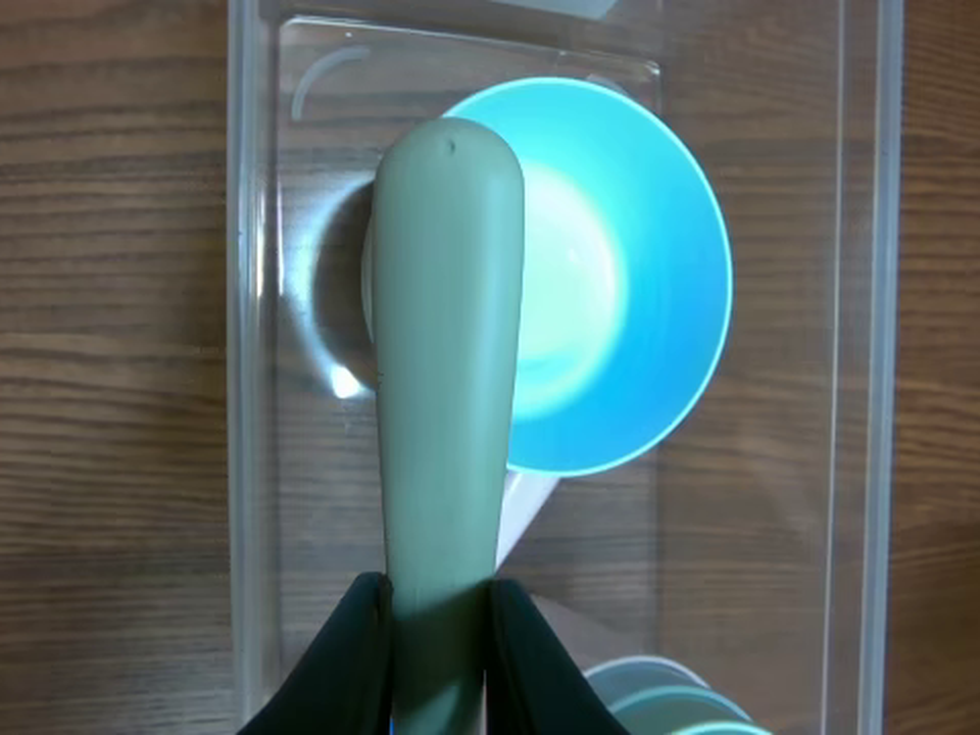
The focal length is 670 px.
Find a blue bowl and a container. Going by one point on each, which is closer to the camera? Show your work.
Blue bowl: at (627, 305), depth ≈ 24.8 cm
Container: at (699, 558), depth ≈ 27.7 cm
Depths: 24.8 < 27.7
Closer: blue bowl
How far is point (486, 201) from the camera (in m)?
0.07
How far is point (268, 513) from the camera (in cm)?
24.2
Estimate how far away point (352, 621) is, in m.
0.08
